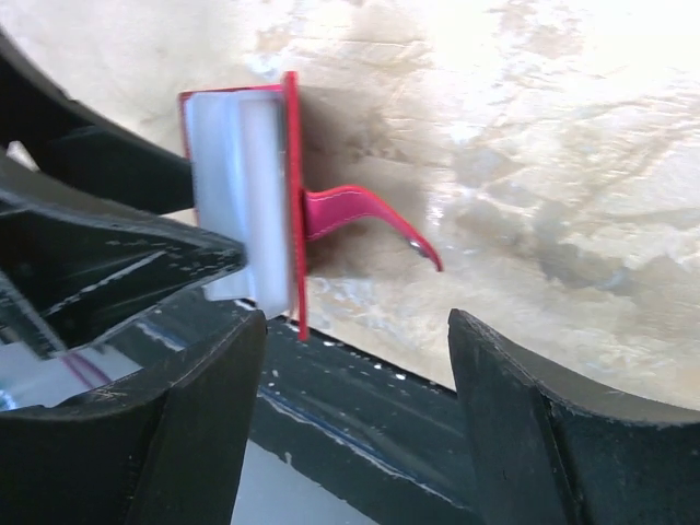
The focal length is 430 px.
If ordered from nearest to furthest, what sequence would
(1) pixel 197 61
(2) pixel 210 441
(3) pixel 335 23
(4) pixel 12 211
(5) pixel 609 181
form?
(2) pixel 210 441 → (4) pixel 12 211 → (5) pixel 609 181 → (3) pixel 335 23 → (1) pixel 197 61

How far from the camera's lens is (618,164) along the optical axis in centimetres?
15.0

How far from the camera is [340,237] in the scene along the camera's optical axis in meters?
0.226

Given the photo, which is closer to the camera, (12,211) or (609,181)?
(12,211)

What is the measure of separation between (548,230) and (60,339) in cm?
19.2

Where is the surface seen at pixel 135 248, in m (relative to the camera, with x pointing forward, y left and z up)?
(0.164, 0.086, 0.008)

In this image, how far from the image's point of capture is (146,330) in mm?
355

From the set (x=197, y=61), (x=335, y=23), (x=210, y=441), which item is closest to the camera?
(x=210, y=441)

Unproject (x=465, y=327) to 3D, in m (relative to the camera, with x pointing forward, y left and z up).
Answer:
(0.126, -0.031, -0.017)

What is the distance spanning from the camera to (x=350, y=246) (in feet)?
0.736

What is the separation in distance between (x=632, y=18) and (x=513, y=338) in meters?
0.126

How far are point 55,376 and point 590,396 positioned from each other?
60.8 centimetres

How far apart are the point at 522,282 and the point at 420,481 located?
0.431ft

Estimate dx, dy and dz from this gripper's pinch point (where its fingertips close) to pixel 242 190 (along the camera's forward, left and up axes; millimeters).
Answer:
(29, 47, 50)

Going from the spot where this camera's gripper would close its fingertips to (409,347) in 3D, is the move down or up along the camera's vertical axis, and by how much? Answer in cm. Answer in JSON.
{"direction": "down", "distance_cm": 2.3}

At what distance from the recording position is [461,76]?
17.0 centimetres

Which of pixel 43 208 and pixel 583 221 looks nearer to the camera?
pixel 43 208

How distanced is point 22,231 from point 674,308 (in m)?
0.229

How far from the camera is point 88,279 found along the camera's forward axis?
16.1cm

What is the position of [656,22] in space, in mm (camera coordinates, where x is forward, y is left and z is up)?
(134, -94, 77)

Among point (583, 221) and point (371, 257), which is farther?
point (371, 257)

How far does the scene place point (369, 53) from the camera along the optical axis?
0.187 metres

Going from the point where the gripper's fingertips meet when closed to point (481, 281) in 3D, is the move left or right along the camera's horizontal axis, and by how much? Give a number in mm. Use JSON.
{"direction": "right", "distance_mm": 56}

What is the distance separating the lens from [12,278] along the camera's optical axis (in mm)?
140

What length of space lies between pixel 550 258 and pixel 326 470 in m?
0.199

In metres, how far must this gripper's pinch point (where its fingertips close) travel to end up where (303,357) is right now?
0.126

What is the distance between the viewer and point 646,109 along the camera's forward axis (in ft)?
0.463
